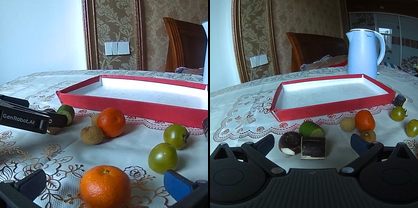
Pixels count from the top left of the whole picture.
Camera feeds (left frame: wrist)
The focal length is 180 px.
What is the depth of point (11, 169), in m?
0.196
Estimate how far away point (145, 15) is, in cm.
112.9
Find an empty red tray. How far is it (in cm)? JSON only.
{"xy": [134, 106], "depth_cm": 31.3}
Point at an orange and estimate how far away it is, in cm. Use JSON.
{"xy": [105, 188], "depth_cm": 12.8}
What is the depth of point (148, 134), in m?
0.269
